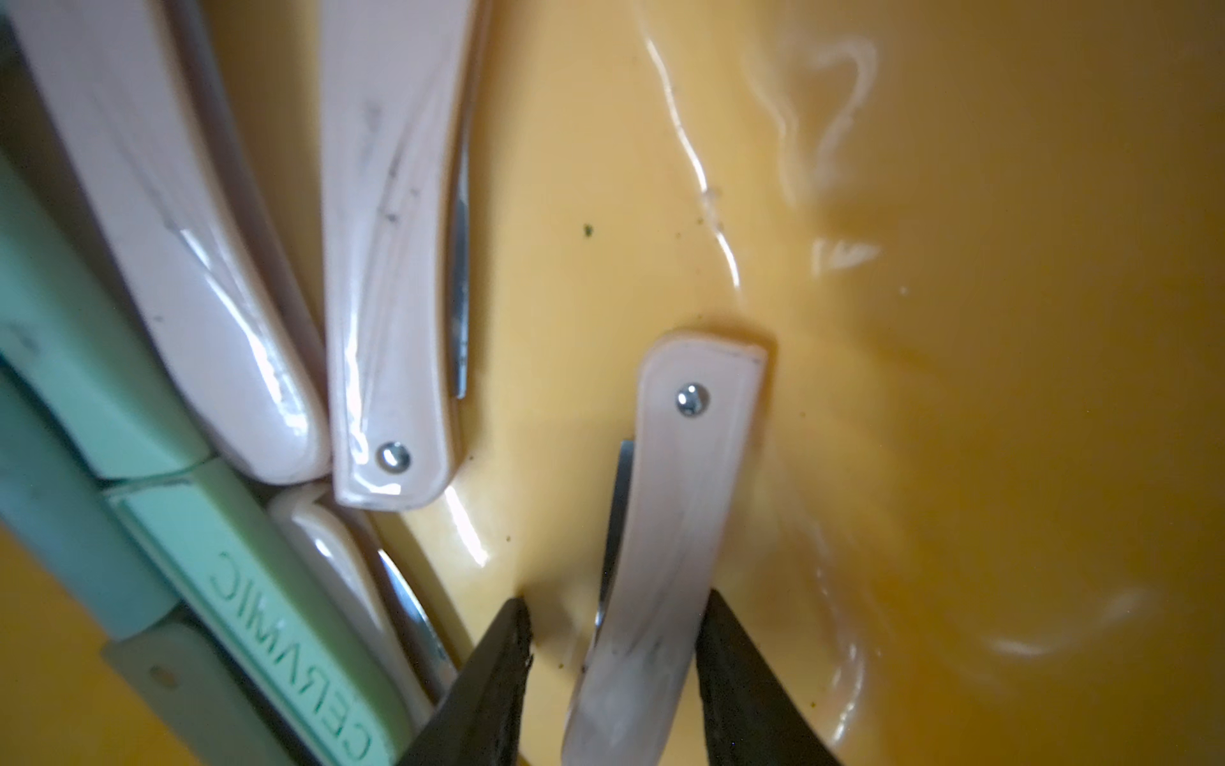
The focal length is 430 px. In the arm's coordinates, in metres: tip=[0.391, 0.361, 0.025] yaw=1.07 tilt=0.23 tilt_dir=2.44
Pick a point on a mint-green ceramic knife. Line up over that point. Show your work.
Mint-green ceramic knife: at (265, 583)
Where the gripper would land: (609, 621)
Offset right in the image ≈ -0.063 m
Offset up in the image ≈ 0.019 m
Image right, in the arm's axes = (cos(yaw), sin(yaw)) = (cos(1.07), sin(1.07)) = (0.480, 0.877)
Image up, in the arm's axes = (-sin(yaw), cos(yaw)) = (-0.877, 0.480)
Move = offset right × image right + offset up × image up = -0.063 × (0.480, 0.877) + 0.019 × (-0.877, 0.480) = (-0.047, -0.046) m
Goal = tip + move = (0.391, 0.361) + (-0.047, -0.046) = (0.344, 0.315) m
Distance to move = √((-0.047)² + (-0.046)²) = 0.066 m
Lined up to begin with (within 0.02 m)? 0.066 ≥ 0.02, so no
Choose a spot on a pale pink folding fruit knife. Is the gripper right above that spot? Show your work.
Pale pink folding fruit knife: at (668, 531)
Where the gripper would land: (609, 621)
Offset right in the image ≈ 0.011 m
Offset up in the image ≈ 0.026 m
Image right, in the arm's axes = (cos(yaw), sin(yaw)) = (cos(1.07), sin(1.07)) = (0.480, 0.877)
Image up, in the arm's axes = (-sin(yaw), cos(yaw)) = (-0.877, 0.480)
Move = offset right × image right + offset up × image up = 0.011 × (0.480, 0.877) + 0.026 × (-0.877, 0.480) = (-0.018, 0.022) m
Goal = tip + move = (0.391, 0.361) + (-0.018, 0.022) = (0.373, 0.383) m
Distance to move = √((-0.018)² + 0.022²) = 0.028 m
Lined up (within 0.02 m)? 0.028 ≥ 0.02, so no
